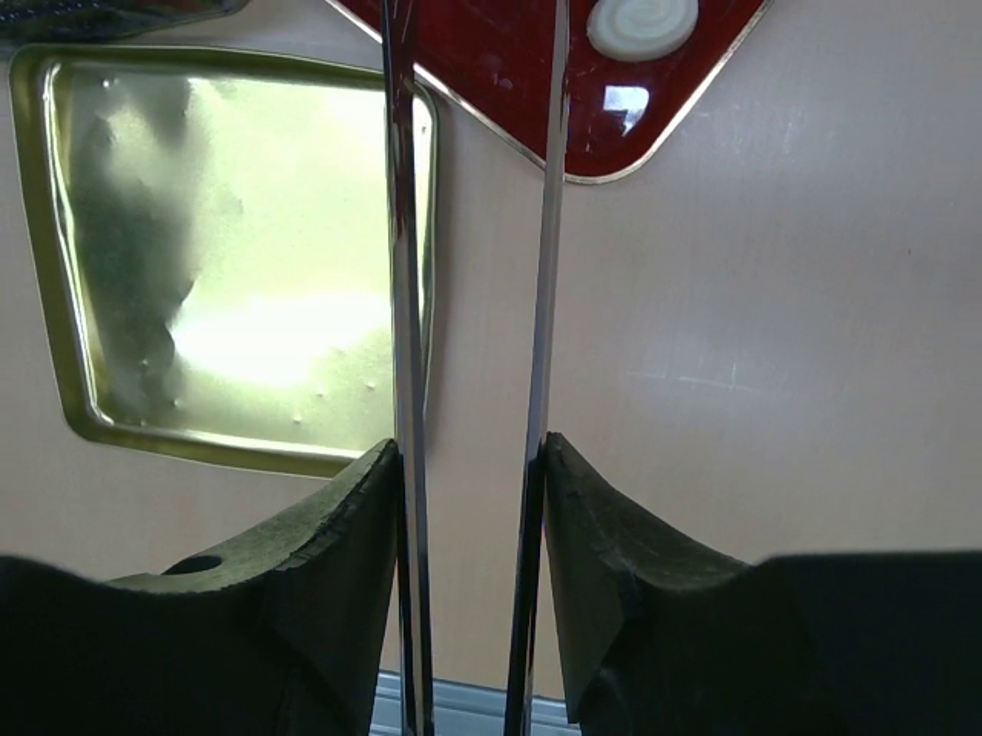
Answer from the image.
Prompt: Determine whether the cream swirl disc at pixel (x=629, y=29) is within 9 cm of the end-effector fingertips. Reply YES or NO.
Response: NO

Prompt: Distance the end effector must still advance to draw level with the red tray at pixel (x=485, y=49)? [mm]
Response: 158

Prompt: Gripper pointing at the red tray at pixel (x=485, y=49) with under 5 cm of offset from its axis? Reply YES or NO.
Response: YES

